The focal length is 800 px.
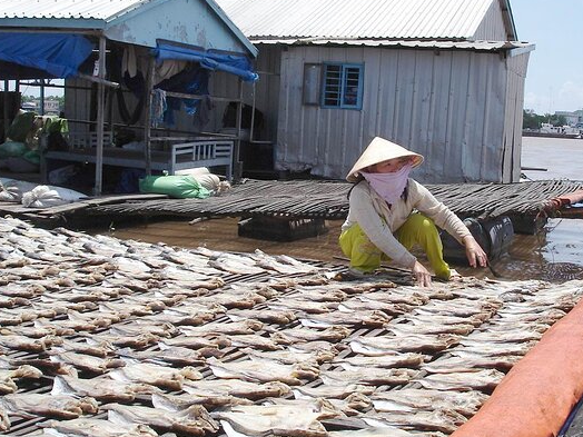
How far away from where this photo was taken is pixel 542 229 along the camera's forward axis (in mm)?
14286

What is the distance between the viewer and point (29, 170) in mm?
13894

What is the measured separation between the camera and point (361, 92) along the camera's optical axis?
15600 mm

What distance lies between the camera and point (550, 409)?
3044 mm

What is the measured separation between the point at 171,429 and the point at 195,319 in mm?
1609

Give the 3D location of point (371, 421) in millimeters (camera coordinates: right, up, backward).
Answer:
(303, -775, -3040)

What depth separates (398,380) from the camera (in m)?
3.52

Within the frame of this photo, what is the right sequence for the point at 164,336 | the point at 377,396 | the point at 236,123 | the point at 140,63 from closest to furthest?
the point at 377,396 < the point at 164,336 < the point at 140,63 < the point at 236,123

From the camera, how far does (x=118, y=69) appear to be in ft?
44.9

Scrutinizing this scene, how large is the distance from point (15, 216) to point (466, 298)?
7.04 m

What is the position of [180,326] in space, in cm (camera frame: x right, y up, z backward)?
(-62, -61, -452)

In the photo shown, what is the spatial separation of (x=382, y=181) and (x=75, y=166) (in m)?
9.10

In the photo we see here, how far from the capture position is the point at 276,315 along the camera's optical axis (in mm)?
4590

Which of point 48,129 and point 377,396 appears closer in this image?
point 377,396

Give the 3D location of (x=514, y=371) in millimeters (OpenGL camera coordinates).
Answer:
(966, -665, -3437)

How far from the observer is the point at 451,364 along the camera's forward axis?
373 cm

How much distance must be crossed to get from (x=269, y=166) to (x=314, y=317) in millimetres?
12138

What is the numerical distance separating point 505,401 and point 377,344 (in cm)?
111

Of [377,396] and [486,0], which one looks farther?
[486,0]

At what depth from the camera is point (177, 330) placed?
4.38 metres

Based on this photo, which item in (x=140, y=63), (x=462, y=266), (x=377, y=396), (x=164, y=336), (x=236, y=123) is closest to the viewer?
(x=377, y=396)

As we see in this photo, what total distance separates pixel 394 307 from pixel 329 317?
0.46 metres

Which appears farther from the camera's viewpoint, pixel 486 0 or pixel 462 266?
pixel 486 0
